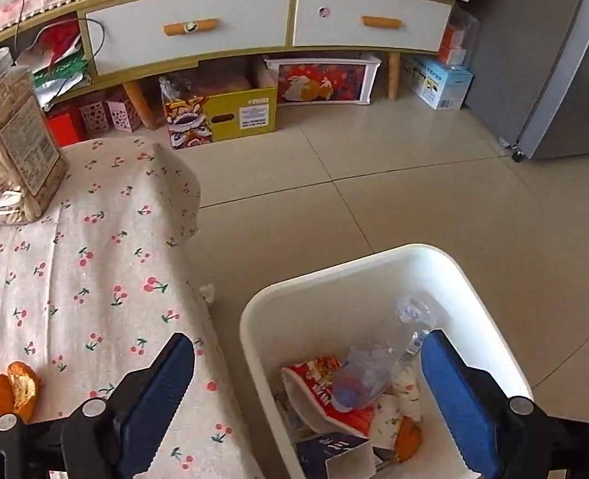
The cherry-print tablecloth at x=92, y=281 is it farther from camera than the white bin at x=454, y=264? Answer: No
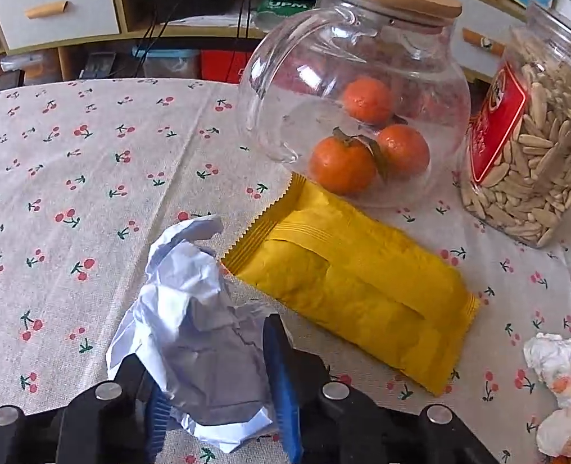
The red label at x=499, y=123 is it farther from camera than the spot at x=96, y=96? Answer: No
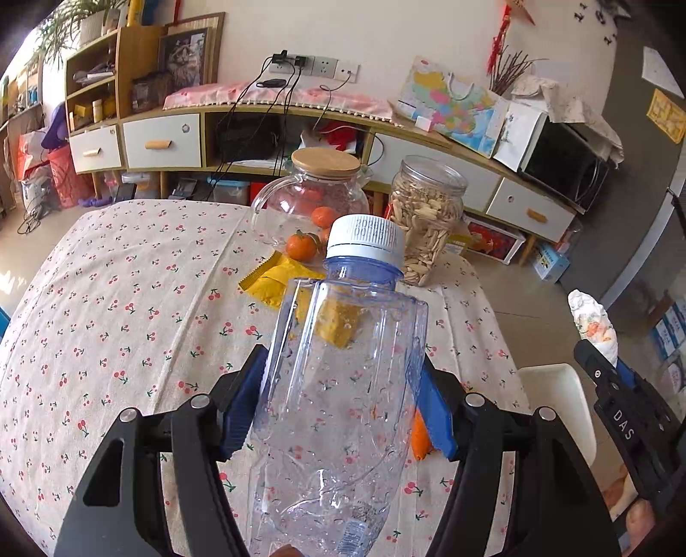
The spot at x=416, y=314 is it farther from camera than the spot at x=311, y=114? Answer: No
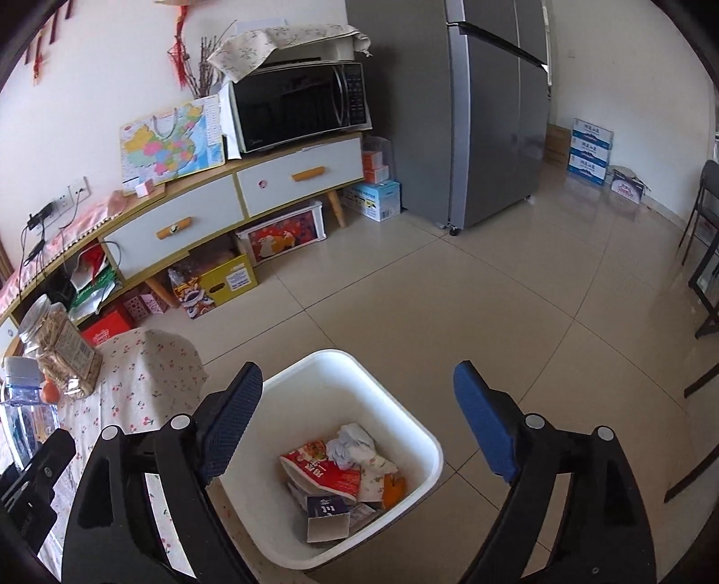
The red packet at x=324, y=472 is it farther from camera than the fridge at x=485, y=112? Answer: No
